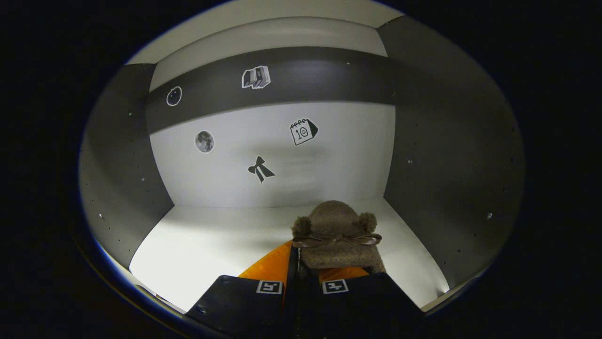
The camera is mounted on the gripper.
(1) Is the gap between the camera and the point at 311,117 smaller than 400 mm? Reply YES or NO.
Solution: YES.
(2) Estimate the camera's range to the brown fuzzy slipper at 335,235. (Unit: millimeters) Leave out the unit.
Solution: 112
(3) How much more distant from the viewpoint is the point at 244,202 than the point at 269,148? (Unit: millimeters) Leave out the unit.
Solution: 42
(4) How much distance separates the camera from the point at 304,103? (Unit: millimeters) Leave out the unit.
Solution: 209
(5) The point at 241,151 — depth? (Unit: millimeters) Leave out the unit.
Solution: 235
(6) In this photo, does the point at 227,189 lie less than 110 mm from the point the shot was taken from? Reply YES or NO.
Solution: NO.
